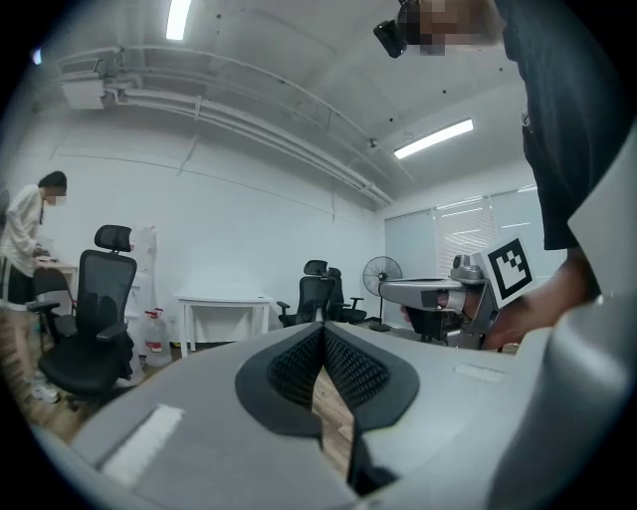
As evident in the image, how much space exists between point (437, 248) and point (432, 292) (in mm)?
2697

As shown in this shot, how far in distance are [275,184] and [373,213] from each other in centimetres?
227.7

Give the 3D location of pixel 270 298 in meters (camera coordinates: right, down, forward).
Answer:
(-0.472, 0.438, 1.380)

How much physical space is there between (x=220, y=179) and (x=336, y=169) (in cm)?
160.8

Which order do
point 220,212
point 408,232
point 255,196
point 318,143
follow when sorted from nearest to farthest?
point 220,212, point 255,196, point 318,143, point 408,232

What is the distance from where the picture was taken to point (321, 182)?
2464mm

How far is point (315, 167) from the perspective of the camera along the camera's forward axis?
2.411 m

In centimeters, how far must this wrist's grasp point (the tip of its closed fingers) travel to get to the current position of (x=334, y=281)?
162.4

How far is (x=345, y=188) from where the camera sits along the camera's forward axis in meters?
2.807

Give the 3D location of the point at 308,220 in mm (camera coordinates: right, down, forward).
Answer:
(-168, -487, 2229)

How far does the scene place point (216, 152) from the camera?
1496mm

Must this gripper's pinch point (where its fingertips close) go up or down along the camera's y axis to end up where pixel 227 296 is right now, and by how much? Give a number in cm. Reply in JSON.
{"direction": "down", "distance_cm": 32.9}

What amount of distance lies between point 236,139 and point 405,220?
10.308 feet

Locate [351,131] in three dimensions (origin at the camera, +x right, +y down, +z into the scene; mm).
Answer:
(549, -2043, 2111)

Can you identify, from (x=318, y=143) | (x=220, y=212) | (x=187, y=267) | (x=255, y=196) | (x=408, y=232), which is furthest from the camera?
(x=408, y=232)

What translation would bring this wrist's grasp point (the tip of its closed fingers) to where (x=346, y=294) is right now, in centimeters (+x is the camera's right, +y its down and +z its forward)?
(47.4, 67.1, 244.8)

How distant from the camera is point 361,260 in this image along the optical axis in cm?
285.0

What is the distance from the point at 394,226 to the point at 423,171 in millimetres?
1237

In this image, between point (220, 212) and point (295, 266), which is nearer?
point (220, 212)

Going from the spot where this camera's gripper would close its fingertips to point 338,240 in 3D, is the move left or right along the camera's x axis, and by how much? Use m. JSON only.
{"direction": "right", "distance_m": 0.327}

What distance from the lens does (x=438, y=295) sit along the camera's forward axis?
13.6 cm

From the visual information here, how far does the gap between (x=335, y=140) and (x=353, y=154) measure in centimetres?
44.9

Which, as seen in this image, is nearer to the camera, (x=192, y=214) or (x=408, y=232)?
(x=192, y=214)

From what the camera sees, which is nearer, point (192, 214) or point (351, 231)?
point (192, 214)

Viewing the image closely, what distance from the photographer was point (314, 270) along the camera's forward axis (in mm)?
1628

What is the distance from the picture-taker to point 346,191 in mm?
2818

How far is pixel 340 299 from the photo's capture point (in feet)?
7.569
